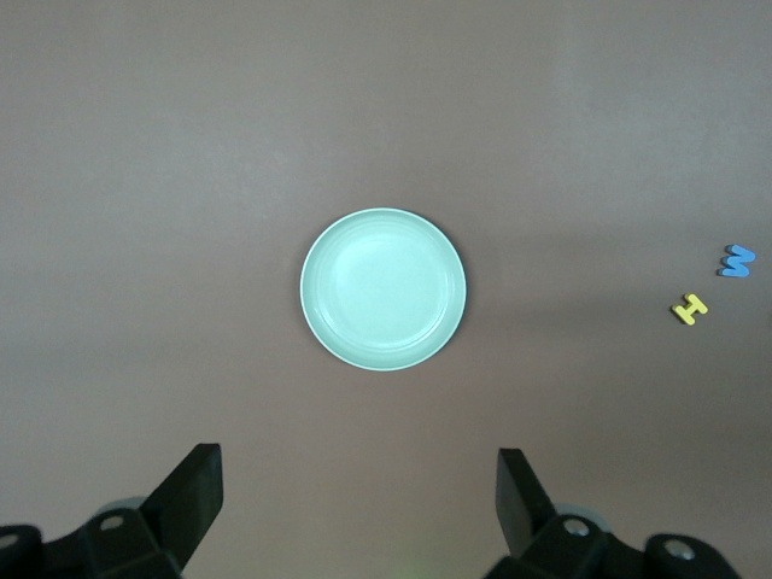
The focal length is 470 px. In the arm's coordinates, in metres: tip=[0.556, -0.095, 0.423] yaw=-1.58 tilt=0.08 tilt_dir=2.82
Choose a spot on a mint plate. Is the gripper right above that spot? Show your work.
Mint plate: at (382, 291)
Going straight down, the gripper lands at: (390, 289)
Gap right in the picture ≈ -0.009 m
Gap up in the picture ≈ -0.002 m
Picture right, in the arm's axes = (cos(yaw), sin(yaw)) = (cos(-1.58), sin(-1.58)) = (-0.009, -1.000)
Picture up, in the arm's axes = (-sin(yaw), cos(yaw)) = (1.000, -0.009)
Move = gap right * picture right + gap up * picture up = -0.009 * (-0.009, -1.000) + (-0.002) * (1.000, -0.009) = (-0.002, 0.009) m
Target = tip + move = (0.556, -0.095) + (-0.002, 0.009) = (0.554, -0.086) m
Length of the move = sqrt((-0.002)^2 + 0.009^2) = 0.009 m
Lined up (within 0.02 m)? 0.009 < 0.02, so yes
